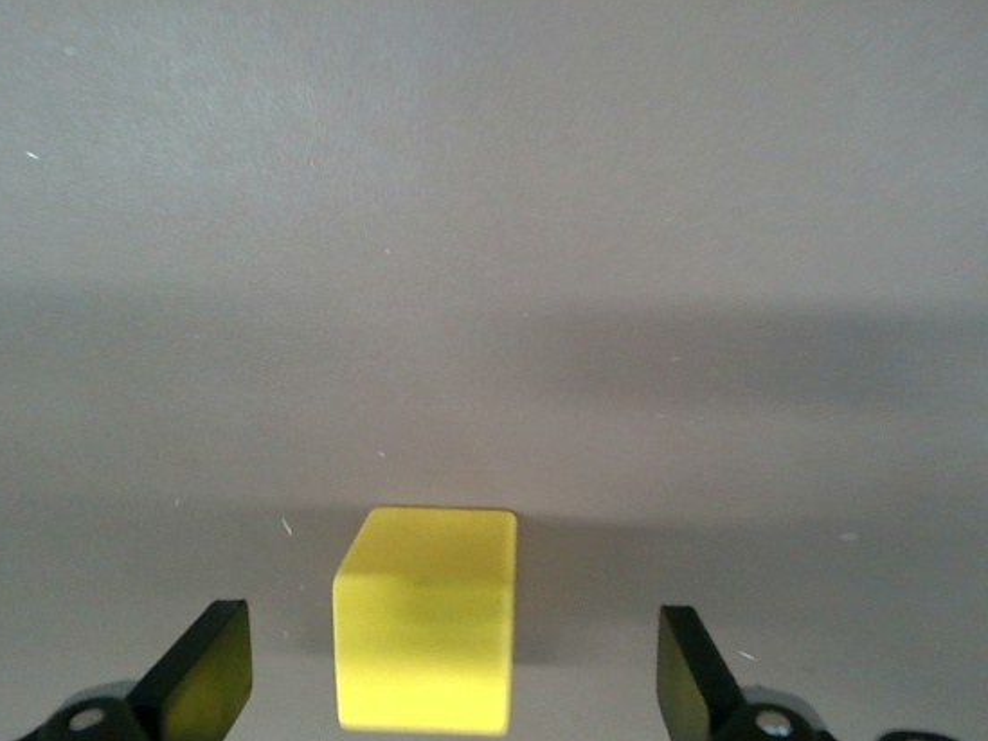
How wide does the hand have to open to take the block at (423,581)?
Approx. 5.0 cm
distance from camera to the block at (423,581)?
Approx. 19.2 cm
